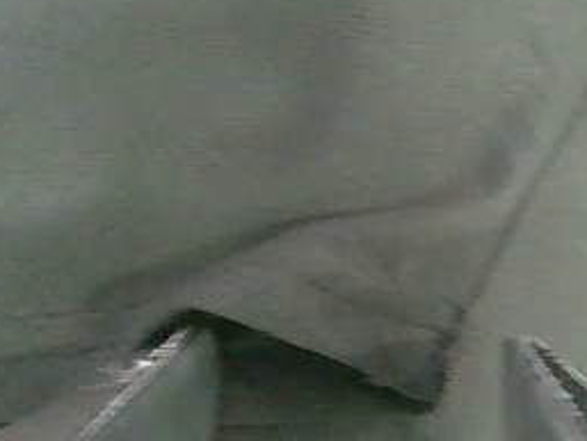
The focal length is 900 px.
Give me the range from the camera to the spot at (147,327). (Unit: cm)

It's 14.9 cm away.

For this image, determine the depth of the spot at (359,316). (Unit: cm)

The spot at (359,316) sits about 16.1 cm away.

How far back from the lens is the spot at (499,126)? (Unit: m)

Around 0.159 m.

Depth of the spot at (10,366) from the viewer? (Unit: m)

The depth is 0.148 m.

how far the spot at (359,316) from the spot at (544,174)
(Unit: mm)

I'd say 43 mm.

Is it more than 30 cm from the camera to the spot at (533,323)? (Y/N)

N

